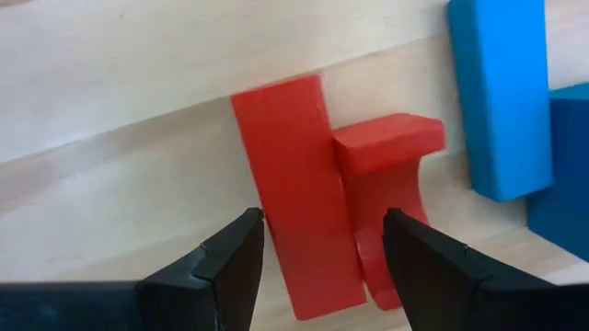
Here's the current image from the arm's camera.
**Question:** If I flick the blue block near (x=498, y=27) sideways toward whichever left-or-right border of the image is closest, does it go left or right?
**Answer:** Right.

**Question:** Coming at the blue block near (x=498, y=27) from the same side as the red block near (x=281, y=114): is that the left or right in the camera image?
**Answer:** Left.

**Question:** If pixel rows were numbered from the bottom of the photo upward, which of the red block near (x=281, y=114) or the blue block near (x=498, y=27) would sit on a higher-numbered row?
**Answer:** The blue block.

**Question:** Reading the photo as a north-up map, which of the red block near (x=281, y=114) or the blue block near (x=498, y=27) would you reach first when walking in from its northern edge?
**Answer:** The blue block.

